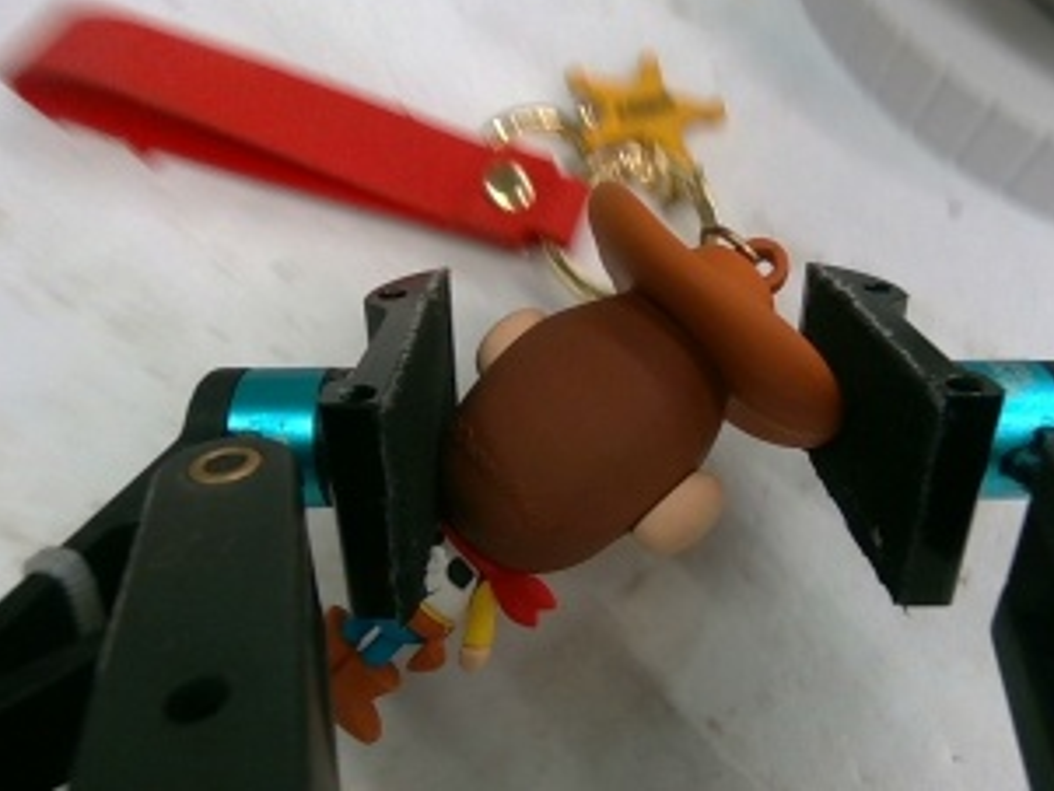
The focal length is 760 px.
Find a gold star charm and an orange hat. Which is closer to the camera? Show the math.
Gold star charm: at (635, 113), depth ≈ 14.0 cm
Orange hat: at (705, 285), depth ≈ 8.2 cm
Compare the depths: 8.2 < 14.0
Answer: orange hat
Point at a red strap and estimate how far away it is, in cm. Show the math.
Location: (120, 78)
Edge pixels: (34, 51), (572, 230)
Size in pixels = √((572 - 34)² + (230 - 51)²) = 567 px
Physical size ≈ 9.9 cm
Depth = focal length × physical size / size in pixels = 760 × 9.9 / 567 = 13.3 cm
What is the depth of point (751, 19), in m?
0.16
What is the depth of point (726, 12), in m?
0.16
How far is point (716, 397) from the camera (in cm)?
8.4
